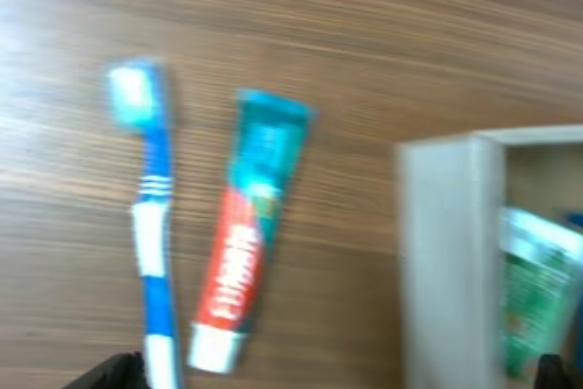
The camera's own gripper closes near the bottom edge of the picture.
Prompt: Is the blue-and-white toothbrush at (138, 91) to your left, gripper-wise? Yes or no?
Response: Yes

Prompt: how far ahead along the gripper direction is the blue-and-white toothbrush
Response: 20.1 cm

